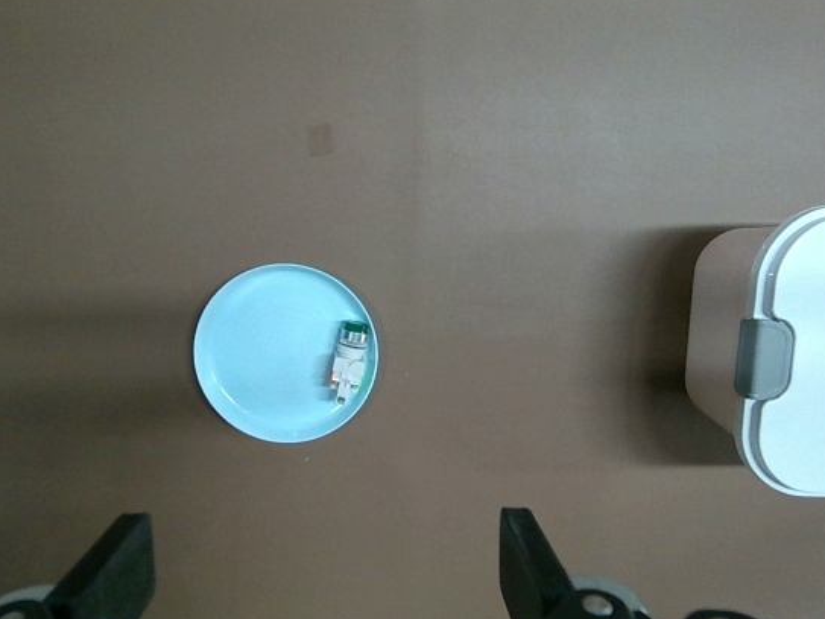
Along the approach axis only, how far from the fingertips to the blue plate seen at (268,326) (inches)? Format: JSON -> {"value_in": 17.2}
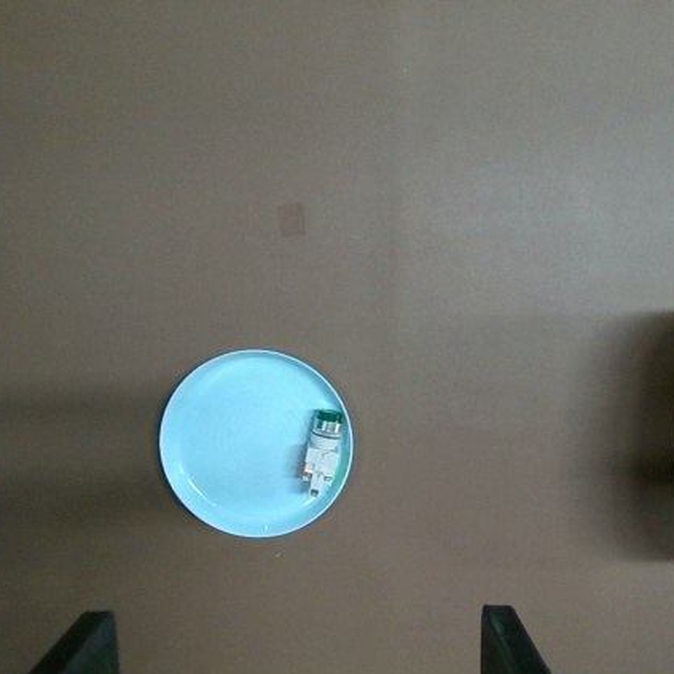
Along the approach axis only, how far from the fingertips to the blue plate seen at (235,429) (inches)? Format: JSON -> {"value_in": 17.2}
